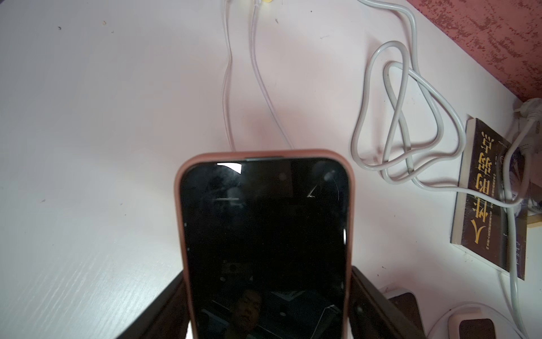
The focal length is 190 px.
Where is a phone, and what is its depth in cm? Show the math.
Position in the image: (264, 235)
Edges: (180, 244), (352, 244)
Apparent size = 352 - 180 = 172 px
True size ≈ 7.3 cm
Distance = focal length × true size / apparent size = 190 × 7.3 / 172 = 8.1 cm
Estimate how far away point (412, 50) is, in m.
0.319
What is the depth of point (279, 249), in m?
0.081
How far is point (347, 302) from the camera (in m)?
0.084
